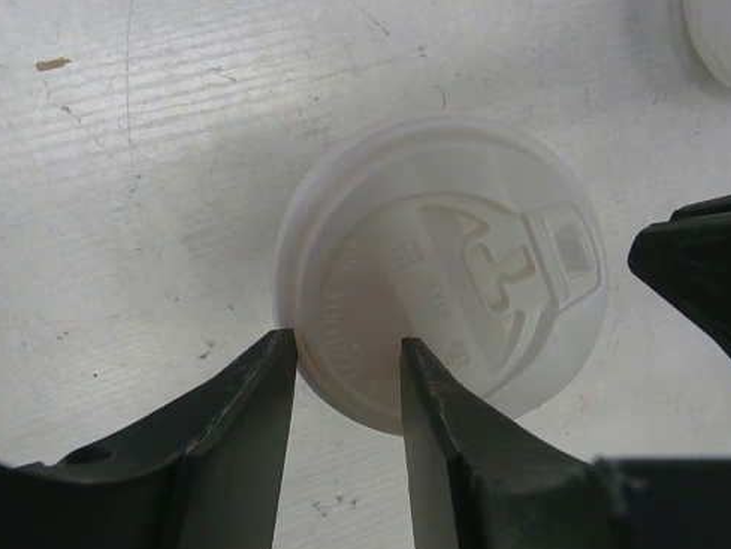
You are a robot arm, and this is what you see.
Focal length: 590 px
In three-dimensional space, how far apart are pixel (81, 138) and pixel (65, 162)? (in inches)
0.5 inches

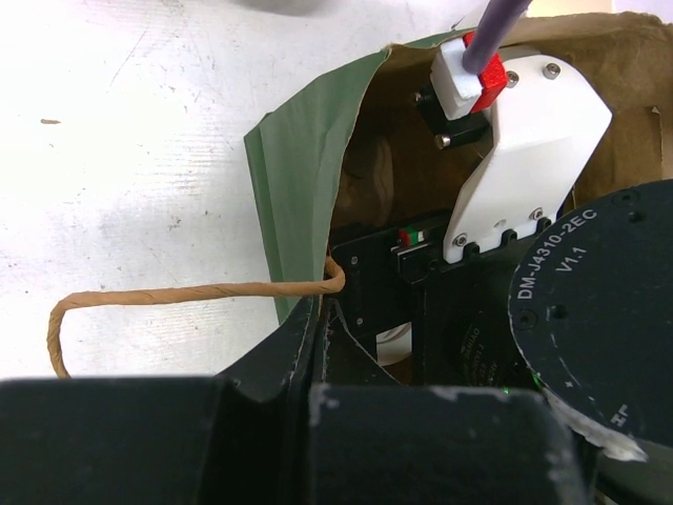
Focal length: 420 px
In three-dimensional space, how far apart are pixel (123, 216) and pixel (449, 378)? (in inches)
10.9 inches

